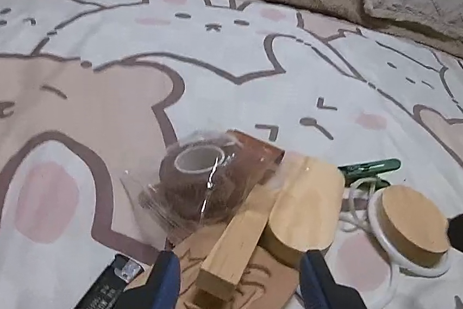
> If the picture were mirrored vertically, on which side of the wooden block seen at (220, 273) would the round wooden lid show up, left or right?
right
> In a left-right mirrored copy of the photo, which side of the wooden block seen at (220, 273) is the round wooden lid on, left or right?
left
> Suppose a leash fixed at the camera lets a toy go as far as the wooden block seen at (220, 273) at most. Could the toy get to the round wooden lid?
no
> In a depth visualization where nearer surfaces are drawn brighter, which would appear darker, the wooden block seen at (220, 273) or the round wooden lid?
the round wooden lid
